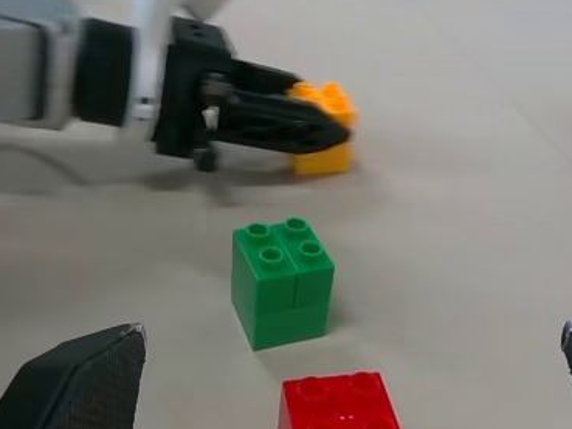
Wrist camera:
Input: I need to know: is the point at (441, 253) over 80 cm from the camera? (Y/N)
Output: N
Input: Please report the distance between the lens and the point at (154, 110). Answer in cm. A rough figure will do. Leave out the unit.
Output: 30
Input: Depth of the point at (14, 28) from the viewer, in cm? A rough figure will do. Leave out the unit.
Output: 27
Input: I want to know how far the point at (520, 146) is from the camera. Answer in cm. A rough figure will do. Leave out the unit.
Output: 41
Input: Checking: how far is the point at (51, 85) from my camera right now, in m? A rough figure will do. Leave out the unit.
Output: 0.29
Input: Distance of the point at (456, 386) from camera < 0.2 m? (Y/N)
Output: N
